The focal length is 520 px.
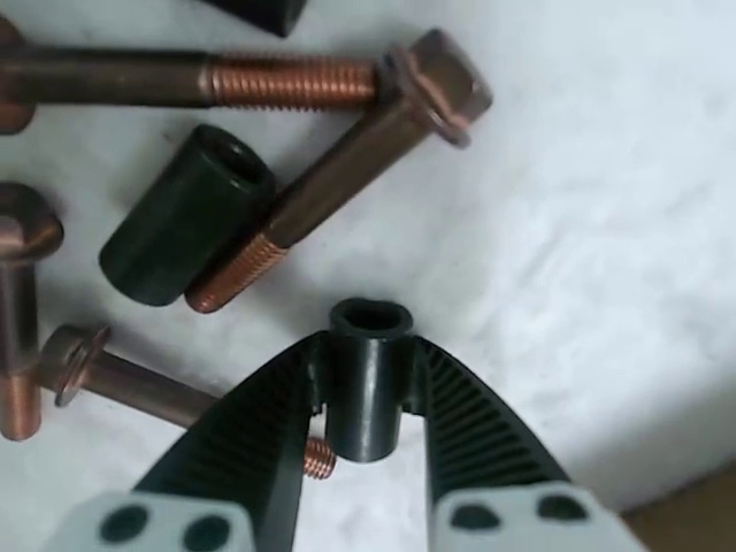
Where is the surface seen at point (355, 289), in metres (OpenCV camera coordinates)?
(-0.005, 0.003, 0.117)

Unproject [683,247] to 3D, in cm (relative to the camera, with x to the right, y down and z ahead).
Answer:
(6.2, -0.6, 10.5)

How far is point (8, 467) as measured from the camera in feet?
0.51

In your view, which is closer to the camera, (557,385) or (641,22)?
(641,22)

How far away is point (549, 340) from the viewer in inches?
4.65

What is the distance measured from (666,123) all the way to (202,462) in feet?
0.33

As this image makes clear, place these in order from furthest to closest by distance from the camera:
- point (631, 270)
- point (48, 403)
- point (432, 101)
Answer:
point (48, 403), point (631, 270), point (432, 101)

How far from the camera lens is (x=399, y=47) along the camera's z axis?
3.42 inches

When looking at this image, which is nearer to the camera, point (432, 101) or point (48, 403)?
point (432, 101)

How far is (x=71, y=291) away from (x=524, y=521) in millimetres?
111

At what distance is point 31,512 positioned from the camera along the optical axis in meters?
0.17

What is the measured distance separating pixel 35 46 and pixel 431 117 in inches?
2.89

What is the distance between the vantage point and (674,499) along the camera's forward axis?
0.457 feet

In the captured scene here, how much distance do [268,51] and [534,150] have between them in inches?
2.06

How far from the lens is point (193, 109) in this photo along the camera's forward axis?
98 millimetres

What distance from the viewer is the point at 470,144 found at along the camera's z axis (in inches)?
3.86

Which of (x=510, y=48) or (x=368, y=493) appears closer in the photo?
(x=510, y=48)

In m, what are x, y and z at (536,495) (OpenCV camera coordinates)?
(0.024, 0.033, 0.079)

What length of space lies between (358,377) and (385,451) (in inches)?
0.90

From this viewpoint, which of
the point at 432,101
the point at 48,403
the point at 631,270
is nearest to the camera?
the point at 432,101

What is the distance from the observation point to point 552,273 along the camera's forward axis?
0.11m

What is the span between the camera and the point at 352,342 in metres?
0.11

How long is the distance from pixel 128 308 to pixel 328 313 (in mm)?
49
